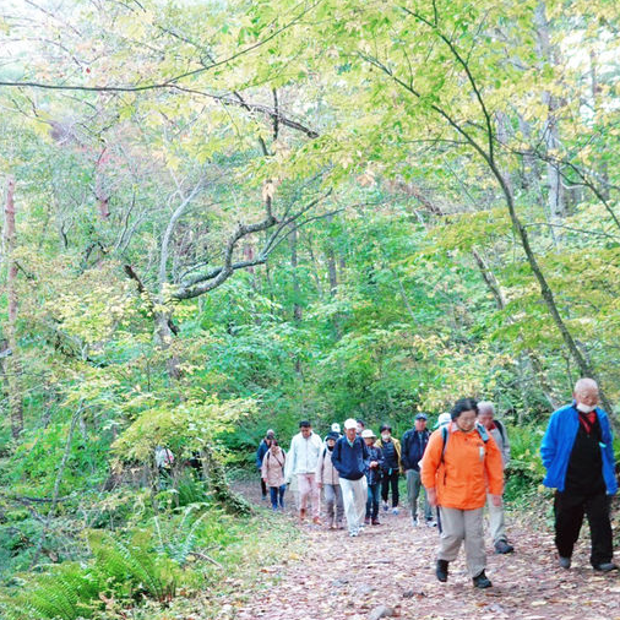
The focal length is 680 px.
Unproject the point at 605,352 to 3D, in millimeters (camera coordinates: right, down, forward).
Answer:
(3916, 560, 8827)

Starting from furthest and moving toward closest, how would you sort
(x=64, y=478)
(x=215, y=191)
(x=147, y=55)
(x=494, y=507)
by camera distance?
(x=215, y=191), (x=64, y=478), (x=147, y=55), (x=494, y=507)

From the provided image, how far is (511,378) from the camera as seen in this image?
44.4 feet

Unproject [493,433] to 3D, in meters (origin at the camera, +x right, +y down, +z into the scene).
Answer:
(2.33, 1.57, 8.48)

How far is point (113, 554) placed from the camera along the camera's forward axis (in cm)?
700

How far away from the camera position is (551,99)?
12681mm

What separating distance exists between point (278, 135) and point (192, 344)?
171 inches

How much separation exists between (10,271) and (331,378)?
10449mm

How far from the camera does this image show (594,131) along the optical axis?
30.5ft

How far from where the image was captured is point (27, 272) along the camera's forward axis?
1464cm

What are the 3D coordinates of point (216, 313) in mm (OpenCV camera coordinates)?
(-2689, 95, 19488)

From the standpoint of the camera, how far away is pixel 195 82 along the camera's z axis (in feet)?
25.2

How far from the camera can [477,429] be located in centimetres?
684

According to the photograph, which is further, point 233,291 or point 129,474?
point 233,291

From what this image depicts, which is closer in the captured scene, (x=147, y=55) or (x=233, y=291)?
(x=147, y=55)

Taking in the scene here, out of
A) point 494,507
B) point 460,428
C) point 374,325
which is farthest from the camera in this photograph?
point 374,325

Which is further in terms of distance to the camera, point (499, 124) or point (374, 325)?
point (374, 325)

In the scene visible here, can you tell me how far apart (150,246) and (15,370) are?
477cm

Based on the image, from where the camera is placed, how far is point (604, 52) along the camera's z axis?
965 cm

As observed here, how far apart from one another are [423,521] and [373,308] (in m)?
10.2

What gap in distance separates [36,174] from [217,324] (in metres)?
6.27

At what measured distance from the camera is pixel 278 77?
7.73 metres

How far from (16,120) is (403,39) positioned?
1192 centimetres
